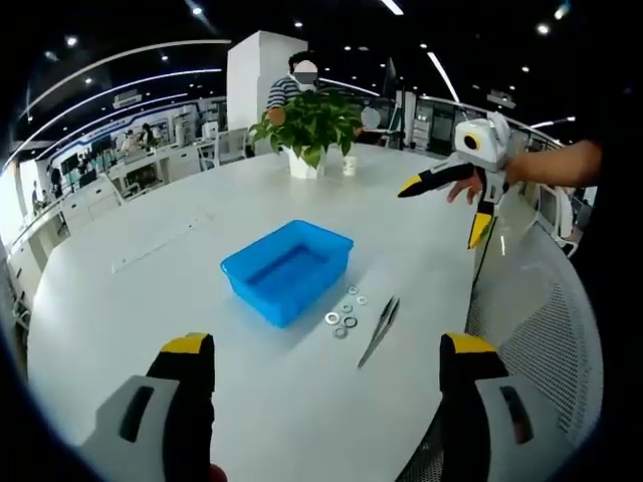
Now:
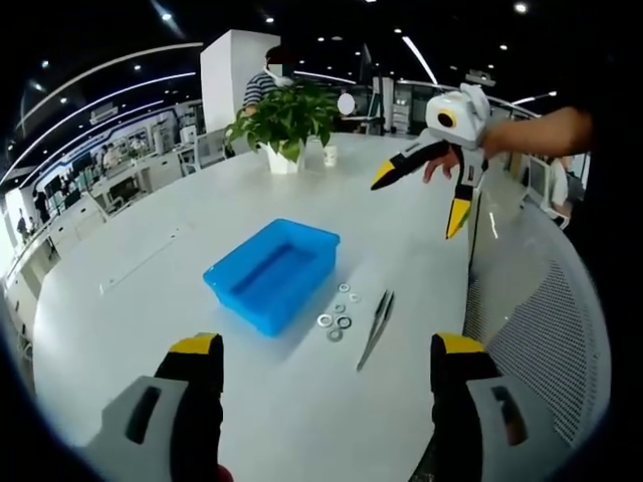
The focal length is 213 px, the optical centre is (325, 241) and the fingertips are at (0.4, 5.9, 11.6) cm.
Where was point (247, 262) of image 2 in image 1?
[262, 257]
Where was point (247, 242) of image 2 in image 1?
[264, 238]
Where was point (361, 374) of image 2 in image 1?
[362, 371]
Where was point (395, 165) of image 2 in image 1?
[422, 179]
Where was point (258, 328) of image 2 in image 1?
[268, 319]
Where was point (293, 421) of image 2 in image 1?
[292, 409]
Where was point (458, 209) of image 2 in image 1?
[480, 222]
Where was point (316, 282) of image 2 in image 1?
[328, 282]
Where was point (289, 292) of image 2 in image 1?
[301, 289]
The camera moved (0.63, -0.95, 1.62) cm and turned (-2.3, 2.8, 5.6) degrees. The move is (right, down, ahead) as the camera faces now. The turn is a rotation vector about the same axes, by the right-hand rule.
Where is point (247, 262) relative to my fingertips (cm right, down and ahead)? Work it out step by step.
In image 1: (262, 257)
Lens distortion: small
With the camera's turn undone = (262, 257) rotated by (2.3, -2.8, -5.6) degrees = (252, 255)
Shift in y = 255 - 262 = -7 px, too small to triangulate
Estimated depth ~ 31.0 cm
Right of the camera ~ -11.9 cm
Down from the camera ~ 3.2 cm
Offset = (right, down, depth) - fingertips = (-11.9, 3.2, 31.0) - (0.4, 5.9, 11.6) = (-12.3, -2.7, 19.4) cm
If I closed now, would that point be between the fingertips? no
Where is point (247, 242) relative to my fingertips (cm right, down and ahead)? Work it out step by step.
In image 1: (264, 238)
Lens distortion: small
With the camera's turn undone = (264, 238) rotated by (2.3, -2.8, -5.6) degrees = (252, 236)
Shift in y = 236 - 242 = -6 px, too small to triangulate
Estimated depth ~ 30.4 cm
Right of the camera ~ -11.6 cm
Down from the camera ~ 0.1 cm
Offset = (right, down, depth) - fingertips = (-11.6, 0.1, 30.4) - (0.4, 5.9, 11.6) = (-12.0, -5.8, 18.8) cm
If I closed now, would that point be between the fingertips? no
